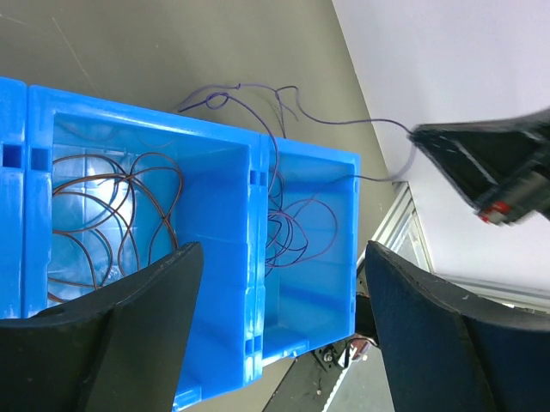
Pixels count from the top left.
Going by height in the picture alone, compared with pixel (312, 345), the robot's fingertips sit higher.
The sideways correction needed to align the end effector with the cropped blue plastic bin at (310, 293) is 3.6 centimetres right.
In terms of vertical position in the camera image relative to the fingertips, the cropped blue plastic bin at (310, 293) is further down.
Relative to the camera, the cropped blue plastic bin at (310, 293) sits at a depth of 41.0 centimetres.
